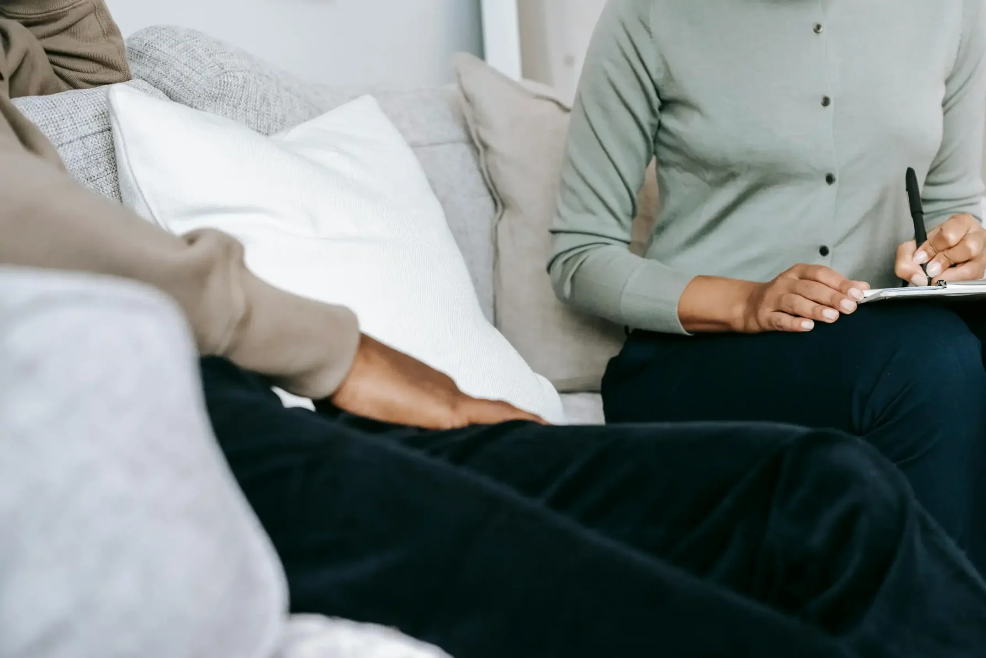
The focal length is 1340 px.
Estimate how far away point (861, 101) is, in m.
1.605
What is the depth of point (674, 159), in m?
1.660
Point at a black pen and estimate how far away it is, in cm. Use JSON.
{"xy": [916, 213], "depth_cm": 156.4}
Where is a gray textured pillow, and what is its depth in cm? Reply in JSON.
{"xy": [302, 99], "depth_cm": 171.1}
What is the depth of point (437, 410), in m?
1.151
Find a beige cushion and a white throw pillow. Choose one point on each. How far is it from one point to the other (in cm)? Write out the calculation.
Beige cushion: at (527, 220), depth ~ 180.1 cm
White throw pillow: at (328, 226), depth ~ 144.0 cm
Offset in the image plane ~ 20.2 cm
Depth offset = 180.1 - 144.0 = 36.1 cm
Total distance = sqrt(offset in the image plane**2 + depth offset**2) = sqrt(20.2**2 + 36.1**2) = 41.4 cm
